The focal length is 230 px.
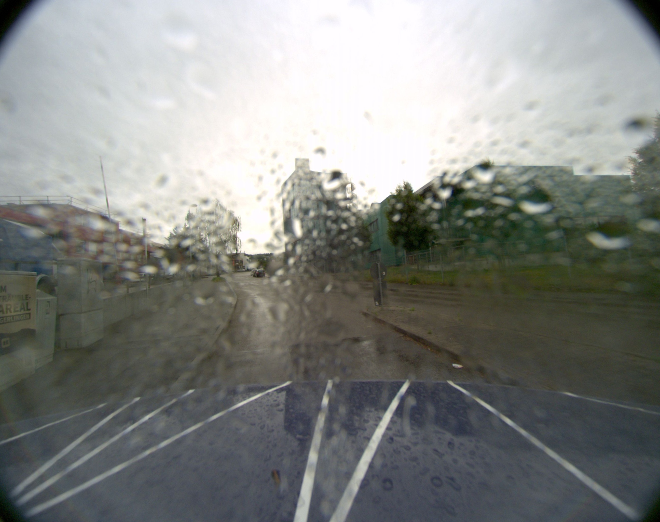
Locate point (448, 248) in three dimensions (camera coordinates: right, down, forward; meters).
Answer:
(11.22, -1.46, 22.20)

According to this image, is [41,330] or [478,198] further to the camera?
[478,198]

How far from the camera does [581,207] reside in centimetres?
1744

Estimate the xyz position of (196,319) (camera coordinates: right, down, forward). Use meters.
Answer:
(-4.15, 1.72, 7.16)

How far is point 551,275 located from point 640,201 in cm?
436

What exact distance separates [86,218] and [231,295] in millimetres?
29259

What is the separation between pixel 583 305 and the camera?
24.3ft

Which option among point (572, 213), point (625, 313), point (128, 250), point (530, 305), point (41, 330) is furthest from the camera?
point (128, 250)

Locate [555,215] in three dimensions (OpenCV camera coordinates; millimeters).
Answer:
(16441, -3511, 16970)

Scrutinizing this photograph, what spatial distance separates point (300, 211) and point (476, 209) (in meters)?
37.5

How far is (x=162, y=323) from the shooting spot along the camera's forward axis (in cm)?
666

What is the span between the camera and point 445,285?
1301cm

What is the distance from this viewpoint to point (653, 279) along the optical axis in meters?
7.73

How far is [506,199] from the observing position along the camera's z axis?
39.5 ft

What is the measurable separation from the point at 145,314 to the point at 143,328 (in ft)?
7.54

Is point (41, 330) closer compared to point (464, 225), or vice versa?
point (41, 330)

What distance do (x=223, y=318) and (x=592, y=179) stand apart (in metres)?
27.0

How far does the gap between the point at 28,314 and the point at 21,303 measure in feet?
0.70

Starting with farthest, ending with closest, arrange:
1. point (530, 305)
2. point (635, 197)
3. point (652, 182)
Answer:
1. point (635, 197)
2. point (652, 182)
3. point (530, 305)

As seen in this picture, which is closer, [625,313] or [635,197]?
[625,313]

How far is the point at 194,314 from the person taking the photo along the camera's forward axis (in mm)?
8051

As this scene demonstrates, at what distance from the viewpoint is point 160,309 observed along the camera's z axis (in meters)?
9.12

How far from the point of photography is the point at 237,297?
1346cm
